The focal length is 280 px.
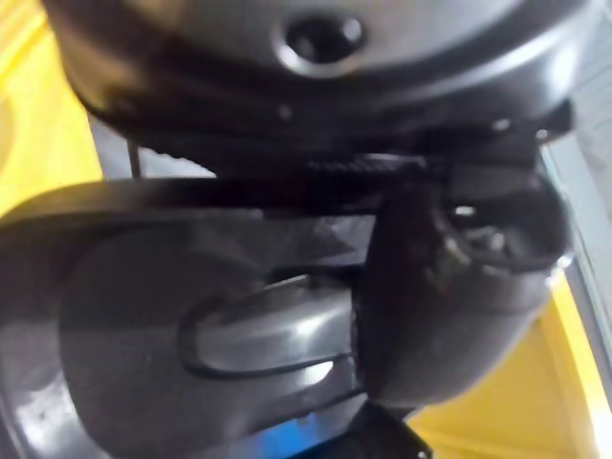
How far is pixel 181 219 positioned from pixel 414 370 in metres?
0.061

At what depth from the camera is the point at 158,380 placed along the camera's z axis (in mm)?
70

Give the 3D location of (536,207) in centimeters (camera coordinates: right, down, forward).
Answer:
(4.0, -0.7, 5.2)

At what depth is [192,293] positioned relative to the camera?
0.066m

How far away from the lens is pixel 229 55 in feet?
0.143

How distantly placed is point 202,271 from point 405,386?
5.5 cm

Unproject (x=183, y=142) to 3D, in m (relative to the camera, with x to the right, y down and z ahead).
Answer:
(-0.027, -0.020, 0.056)

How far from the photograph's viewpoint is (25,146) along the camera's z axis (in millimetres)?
286

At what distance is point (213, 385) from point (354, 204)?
57 millimetres

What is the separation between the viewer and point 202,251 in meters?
0.063

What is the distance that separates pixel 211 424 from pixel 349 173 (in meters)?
0.073

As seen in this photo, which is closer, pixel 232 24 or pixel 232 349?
pixel 232 24

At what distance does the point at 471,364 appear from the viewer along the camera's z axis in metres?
0.060

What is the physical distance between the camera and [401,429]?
8.4cm

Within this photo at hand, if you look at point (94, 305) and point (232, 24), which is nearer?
point (232, 24)

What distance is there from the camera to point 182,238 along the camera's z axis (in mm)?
62

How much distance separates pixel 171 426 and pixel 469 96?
0.098 meters

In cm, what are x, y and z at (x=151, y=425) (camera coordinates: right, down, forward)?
(-4.3, 4.6, 7.3)

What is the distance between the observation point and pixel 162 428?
7.4cm

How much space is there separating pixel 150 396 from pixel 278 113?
0.072 m
